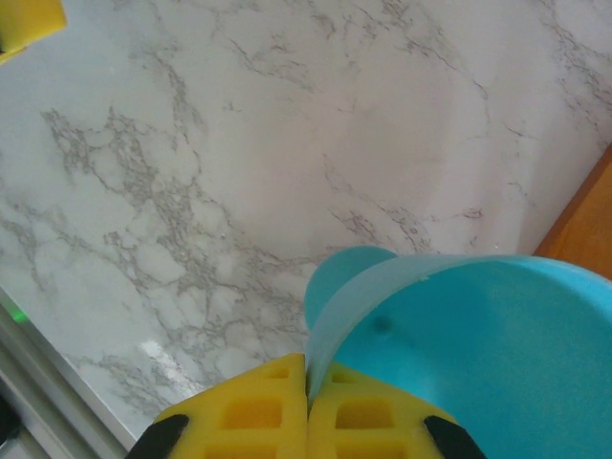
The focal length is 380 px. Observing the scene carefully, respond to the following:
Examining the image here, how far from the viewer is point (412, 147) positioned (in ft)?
0.916

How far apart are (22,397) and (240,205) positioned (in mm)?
205

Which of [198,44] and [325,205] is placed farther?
[198,44]

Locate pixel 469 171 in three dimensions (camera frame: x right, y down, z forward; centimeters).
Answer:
(11.9, -4.5, 27.4)

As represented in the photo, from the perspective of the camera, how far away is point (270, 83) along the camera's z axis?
294mm

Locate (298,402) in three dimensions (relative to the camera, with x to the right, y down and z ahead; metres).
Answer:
(-0.001, 0.031, 0.069)

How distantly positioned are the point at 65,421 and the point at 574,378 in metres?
0.306

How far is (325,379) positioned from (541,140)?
0.278 m

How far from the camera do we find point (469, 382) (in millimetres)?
130

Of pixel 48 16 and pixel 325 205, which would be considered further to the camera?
pixel 325 205

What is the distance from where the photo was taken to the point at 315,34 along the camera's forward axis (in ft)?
0.982

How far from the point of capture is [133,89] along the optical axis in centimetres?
30.0

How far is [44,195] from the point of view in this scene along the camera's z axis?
0.946 feet

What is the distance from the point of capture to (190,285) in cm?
27.0

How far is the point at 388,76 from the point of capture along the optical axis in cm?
29.0

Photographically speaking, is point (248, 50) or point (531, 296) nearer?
point (531, 296)

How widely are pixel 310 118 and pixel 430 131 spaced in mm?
91

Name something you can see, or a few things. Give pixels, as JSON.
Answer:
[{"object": "blue wine glass", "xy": [478, 354]}]
